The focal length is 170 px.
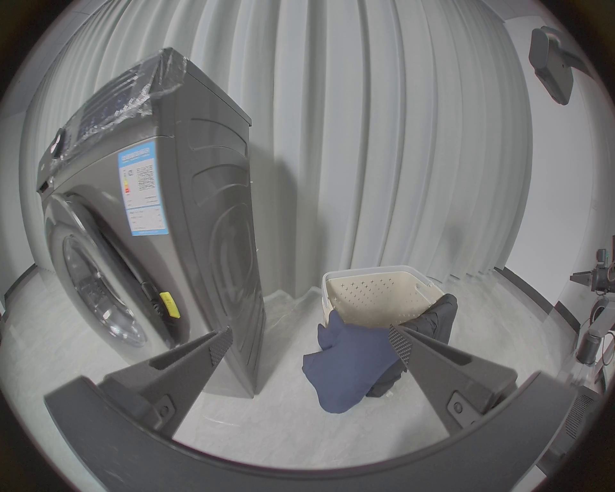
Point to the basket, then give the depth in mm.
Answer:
(385, 295), 632 mm

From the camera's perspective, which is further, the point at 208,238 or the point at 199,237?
the point at 208,238

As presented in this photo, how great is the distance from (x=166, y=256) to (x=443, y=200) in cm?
111.1

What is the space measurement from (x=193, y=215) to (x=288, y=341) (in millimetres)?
654

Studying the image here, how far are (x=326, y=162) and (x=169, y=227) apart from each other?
26.41 inches

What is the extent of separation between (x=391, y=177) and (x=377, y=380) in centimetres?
75.6

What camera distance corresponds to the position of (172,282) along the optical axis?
19.6 cm

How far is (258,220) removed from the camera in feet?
2.30

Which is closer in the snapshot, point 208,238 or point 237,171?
point 208,238

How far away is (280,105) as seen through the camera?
1.786ft

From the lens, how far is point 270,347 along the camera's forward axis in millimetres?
630

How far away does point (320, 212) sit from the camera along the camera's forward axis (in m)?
0.79

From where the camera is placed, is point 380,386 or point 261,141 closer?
point 380,386

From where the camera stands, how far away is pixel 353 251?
88.7 cm

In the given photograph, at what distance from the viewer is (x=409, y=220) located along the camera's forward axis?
0.77m

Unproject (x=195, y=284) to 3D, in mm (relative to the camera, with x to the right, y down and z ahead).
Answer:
(-163, 57, 213)

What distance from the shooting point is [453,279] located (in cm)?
105.0

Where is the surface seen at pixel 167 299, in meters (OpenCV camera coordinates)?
(-0.219, 0.083, 0.207)
